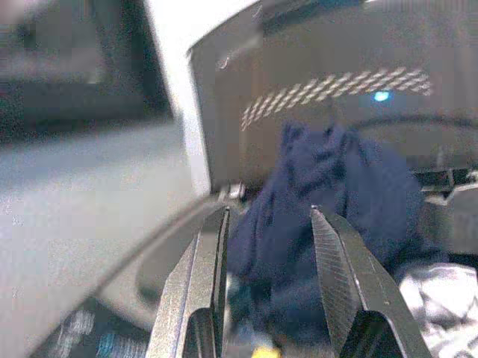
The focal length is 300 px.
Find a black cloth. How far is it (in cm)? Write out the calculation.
Position in the image: (337, 171)
Opposite edges: (235, 274), (406, 167)
Apparent size = √((406 − 235)² + (274 − 167)²) = 202 px
True size ≈ 20.9 cm
Distance from the camera = focal length × true size ÷ apparent size = 300 × 20.9 ÷ 202 = 31.0 cm
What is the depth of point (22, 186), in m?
0.43
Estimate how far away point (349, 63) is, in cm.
41.8
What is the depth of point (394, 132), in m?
0.41
